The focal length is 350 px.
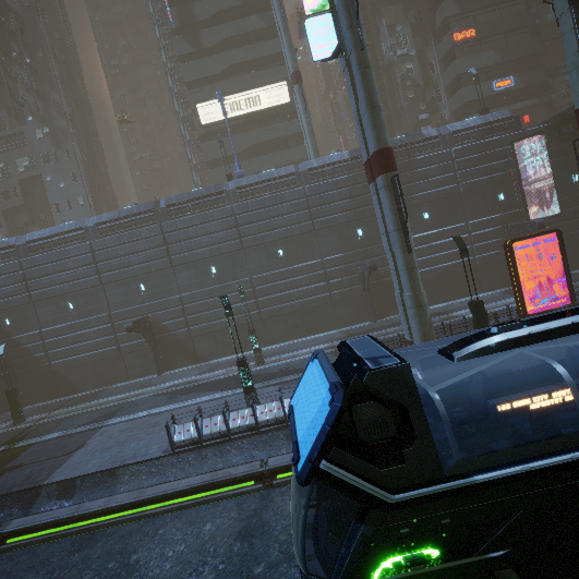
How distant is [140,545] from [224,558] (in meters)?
3.18

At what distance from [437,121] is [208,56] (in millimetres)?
27356

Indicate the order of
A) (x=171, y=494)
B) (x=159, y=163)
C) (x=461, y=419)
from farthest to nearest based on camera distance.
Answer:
(x=159, y=163), (x=171, y=494), (x=461, y=419)

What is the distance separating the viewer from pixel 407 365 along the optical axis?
15.8 feet

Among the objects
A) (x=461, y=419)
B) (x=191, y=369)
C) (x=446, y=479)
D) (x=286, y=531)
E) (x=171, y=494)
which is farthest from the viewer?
(x=191, y=369)

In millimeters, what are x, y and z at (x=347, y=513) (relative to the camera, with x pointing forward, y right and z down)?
(6871, 1081, 4285)

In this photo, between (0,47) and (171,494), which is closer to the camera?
(171,494)

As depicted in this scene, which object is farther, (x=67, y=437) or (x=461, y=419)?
(x=67, y=437)

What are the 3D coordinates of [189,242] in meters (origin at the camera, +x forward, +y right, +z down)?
(27.84, -8.24, -3.83)

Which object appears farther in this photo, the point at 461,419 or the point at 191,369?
the point at 191,369

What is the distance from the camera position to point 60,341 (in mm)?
27898

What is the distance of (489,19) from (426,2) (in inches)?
273

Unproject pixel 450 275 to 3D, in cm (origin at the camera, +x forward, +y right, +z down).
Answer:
(2927, 1305, -120)

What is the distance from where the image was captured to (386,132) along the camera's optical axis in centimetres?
1547

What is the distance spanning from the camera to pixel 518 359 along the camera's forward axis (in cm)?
728

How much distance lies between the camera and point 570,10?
1688 cm

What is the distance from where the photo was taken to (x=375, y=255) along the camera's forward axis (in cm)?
2869

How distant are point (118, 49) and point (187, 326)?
210 feet

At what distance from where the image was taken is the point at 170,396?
21730 mm

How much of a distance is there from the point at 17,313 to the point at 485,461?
1345 inches

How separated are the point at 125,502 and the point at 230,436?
4216mm

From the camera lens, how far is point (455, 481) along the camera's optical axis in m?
4.50

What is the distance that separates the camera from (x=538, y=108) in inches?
1616
